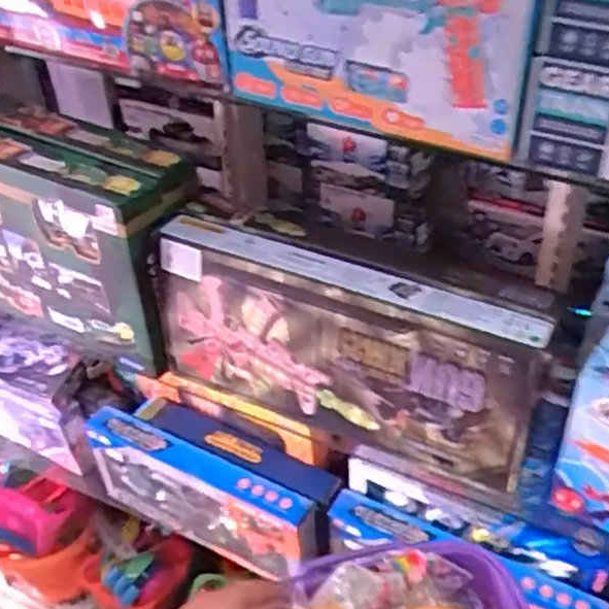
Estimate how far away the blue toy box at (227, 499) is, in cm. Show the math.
Edge pixels: (85, 427), (326, 540)
Real span ≈ 38.2 cm
Span in pixels = √((326 − 85)² + (540 − 427)²) = 266 px
Focal length ≈ 730 px
Distance = focal length × real span / span in pixels = 730 × 38.2 / 266 = 104.8 cm
